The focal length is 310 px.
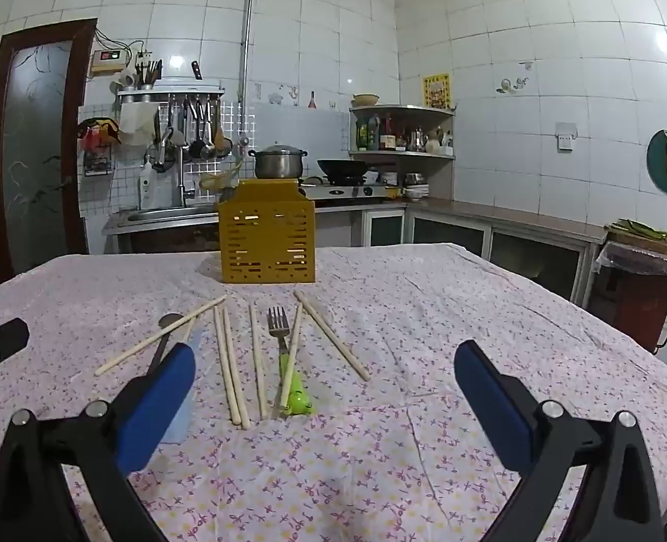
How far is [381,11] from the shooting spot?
1.911 metres

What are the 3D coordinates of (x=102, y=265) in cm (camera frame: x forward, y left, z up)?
(56.6, 51.4, 0.5)

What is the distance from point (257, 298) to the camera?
16.48 inches

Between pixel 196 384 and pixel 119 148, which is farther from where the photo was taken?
pixel 119 148

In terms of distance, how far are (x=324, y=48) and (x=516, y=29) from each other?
131.8 cm

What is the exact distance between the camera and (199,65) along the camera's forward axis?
4.457 ft

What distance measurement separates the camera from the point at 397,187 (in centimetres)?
179.6

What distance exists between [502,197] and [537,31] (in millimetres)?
1136

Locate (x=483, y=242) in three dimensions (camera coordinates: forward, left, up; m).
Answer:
(1.397, -0.724, 0.128)

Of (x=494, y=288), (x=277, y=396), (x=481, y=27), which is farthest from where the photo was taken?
(x=481, y=27)

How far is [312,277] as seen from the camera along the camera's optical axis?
49.9cm

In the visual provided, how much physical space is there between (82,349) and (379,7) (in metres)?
2.856

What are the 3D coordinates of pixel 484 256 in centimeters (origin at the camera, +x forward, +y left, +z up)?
(139.7, -72.8, 6.2)

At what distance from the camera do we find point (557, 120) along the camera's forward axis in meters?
1.307

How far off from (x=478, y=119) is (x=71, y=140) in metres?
2.424

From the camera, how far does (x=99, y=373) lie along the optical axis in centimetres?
24.0

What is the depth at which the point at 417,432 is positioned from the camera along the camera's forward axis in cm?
19.7

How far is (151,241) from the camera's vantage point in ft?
3.566

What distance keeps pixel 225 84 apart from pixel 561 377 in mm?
1901

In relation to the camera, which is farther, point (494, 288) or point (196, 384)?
point (494, 288)

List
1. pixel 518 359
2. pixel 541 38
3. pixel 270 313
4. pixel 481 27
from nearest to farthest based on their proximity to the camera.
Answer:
pixel 518 359 < pixel 270 313 < pixel 541 38 < pixel 481 27

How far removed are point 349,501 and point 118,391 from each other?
0.220 meters

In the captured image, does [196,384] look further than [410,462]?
Yes
